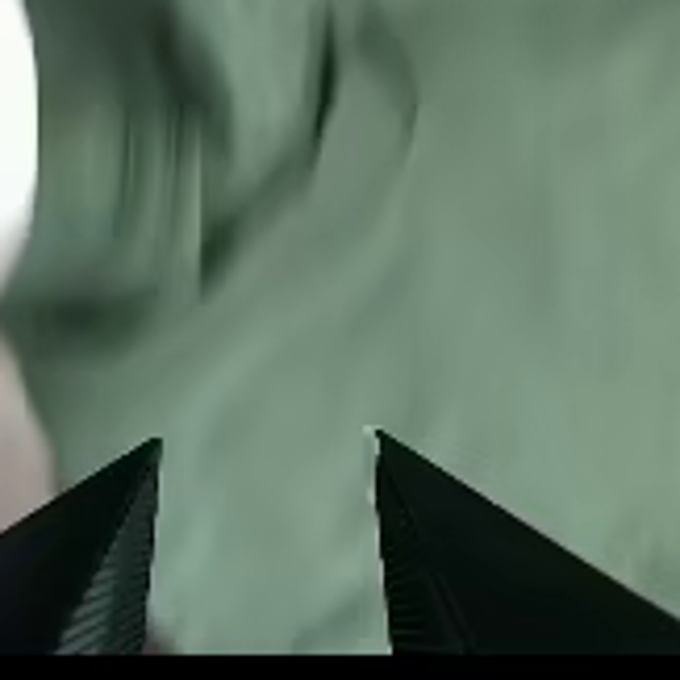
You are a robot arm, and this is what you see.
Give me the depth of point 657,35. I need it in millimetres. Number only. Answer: 269
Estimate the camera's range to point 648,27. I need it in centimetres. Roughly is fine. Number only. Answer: 27
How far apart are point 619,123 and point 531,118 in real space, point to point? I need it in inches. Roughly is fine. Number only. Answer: 1
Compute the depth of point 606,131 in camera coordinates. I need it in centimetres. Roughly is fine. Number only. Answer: 28
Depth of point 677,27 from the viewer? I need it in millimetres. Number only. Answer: 270
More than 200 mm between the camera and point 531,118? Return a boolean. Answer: True
